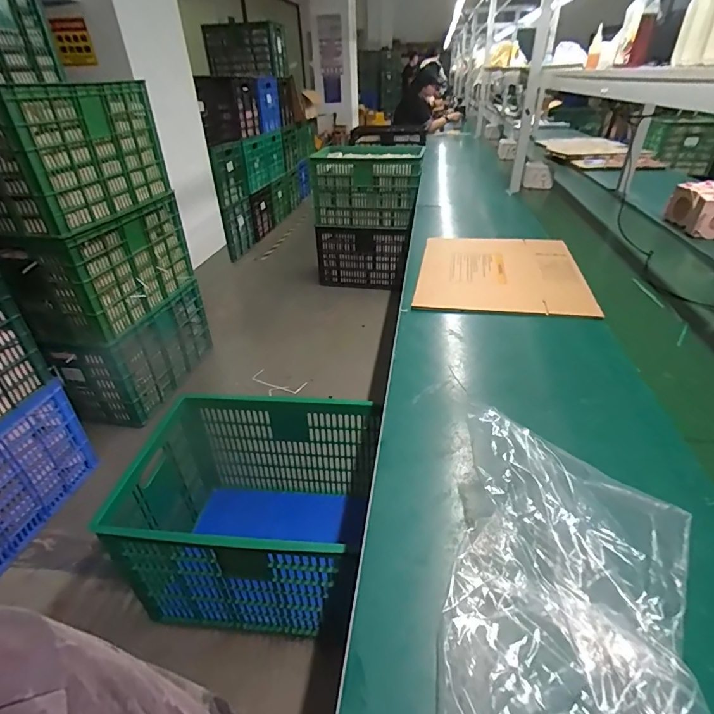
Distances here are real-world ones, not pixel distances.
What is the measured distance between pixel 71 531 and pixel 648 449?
159.8cm

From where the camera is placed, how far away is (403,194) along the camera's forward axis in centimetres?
232.6

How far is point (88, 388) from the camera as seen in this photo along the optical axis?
1.611 metres

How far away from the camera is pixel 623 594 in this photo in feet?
1.377

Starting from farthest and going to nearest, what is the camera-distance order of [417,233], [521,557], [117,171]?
[417,233] → [117,171] → [521,557]

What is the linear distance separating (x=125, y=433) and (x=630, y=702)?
1714 mm

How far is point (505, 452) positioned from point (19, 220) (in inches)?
61.25

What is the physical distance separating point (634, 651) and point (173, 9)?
280.0 centimetres

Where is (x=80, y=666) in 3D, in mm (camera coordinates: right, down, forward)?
(-101, 113, 153)

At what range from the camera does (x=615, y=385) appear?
28.56 inches

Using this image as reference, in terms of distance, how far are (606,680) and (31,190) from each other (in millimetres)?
1680

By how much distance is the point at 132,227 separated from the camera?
1.574 meters

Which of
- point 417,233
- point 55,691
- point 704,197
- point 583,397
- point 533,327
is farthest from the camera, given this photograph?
point 417,233

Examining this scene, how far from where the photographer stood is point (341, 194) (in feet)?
7.759

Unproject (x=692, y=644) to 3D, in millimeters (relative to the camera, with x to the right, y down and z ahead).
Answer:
(321, 275, 399)

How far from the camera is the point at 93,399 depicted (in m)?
1.644

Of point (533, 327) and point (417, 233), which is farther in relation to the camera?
point (417, 233)

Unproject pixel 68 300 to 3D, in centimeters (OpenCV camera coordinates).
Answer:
(-97.4, -19.1, 140.9)

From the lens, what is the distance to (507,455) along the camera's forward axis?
495mm

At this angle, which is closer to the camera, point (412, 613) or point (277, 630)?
point (412, 613)

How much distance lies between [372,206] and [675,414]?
204.6cm

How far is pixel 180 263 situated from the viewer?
1.831 meters
